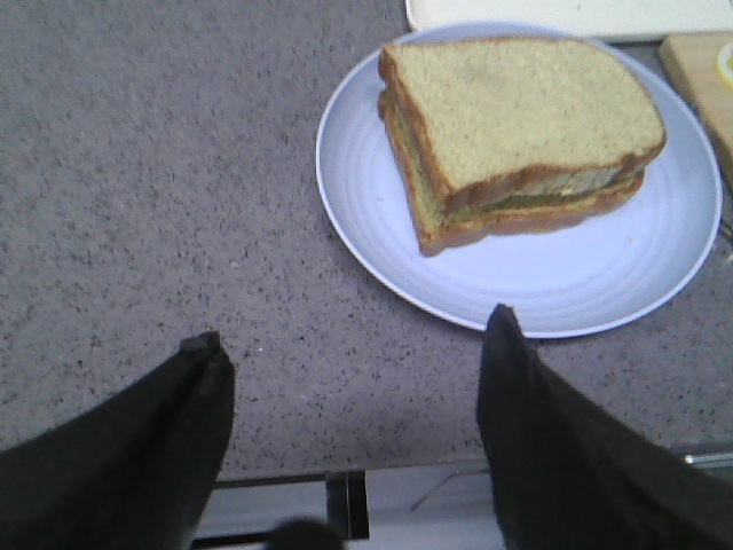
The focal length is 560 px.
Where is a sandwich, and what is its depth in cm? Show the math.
Position in the image: (520, 134)
Endpoints: (394, 152), (652, 99)
Span in pixels = sqrt((652 - 394)^2 + (152 - 99)^2) = 263 px
True span ≈ 14.5 cm
Distance from the camera = focal length * true span / span in pixels = 560 * 14.5 / 263 = 30.9 cm
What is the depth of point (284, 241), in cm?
32.5
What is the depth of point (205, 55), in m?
0.400
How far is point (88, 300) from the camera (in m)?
0.308
